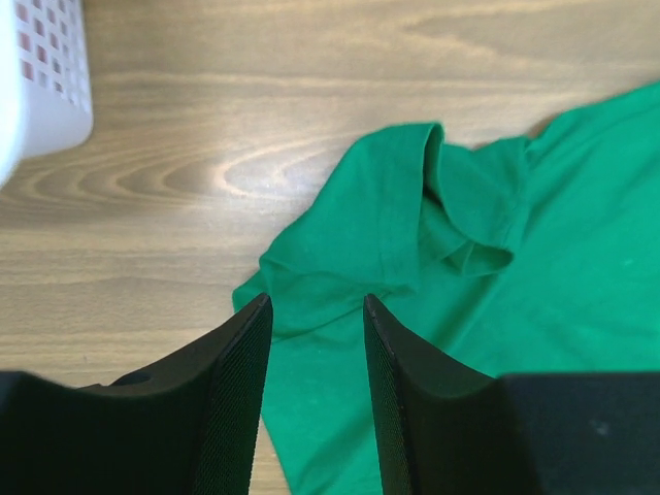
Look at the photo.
Question: The point at column 419, row 37 from the point at column 363, row 60, distance? (in centimeters)
Answer: 3.3 cm

Question: i need the depth for the point at column 300, row 237
(in centimeters)
Answer: 20.5 cm

Question: From the point at column 300, row 237, how far is the point at column 86, row 285? (in centimeters)
Answer: 14.0 cm

Question: how far past the point at column 264, row 367 is the point at column 86, row 285, depth-wise
(in centimeters)
Answer: 11.1 cm

